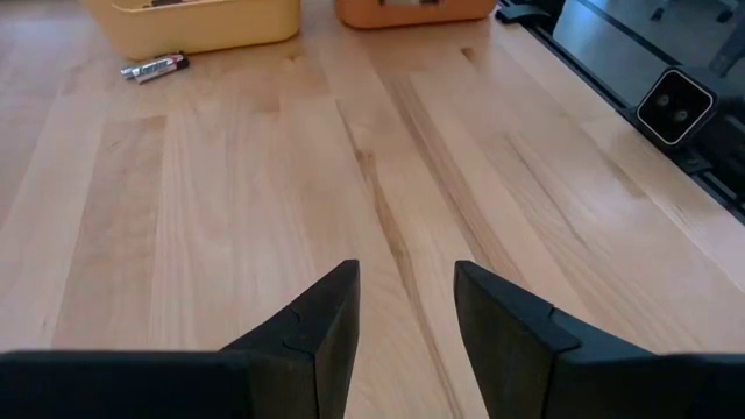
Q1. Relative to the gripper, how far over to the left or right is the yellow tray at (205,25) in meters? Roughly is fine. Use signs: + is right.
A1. -0.17

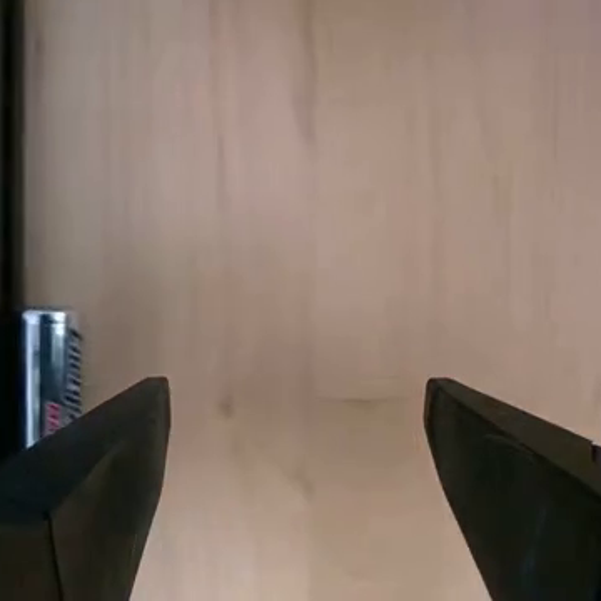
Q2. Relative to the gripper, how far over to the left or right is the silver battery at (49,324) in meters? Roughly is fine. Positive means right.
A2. -0.05

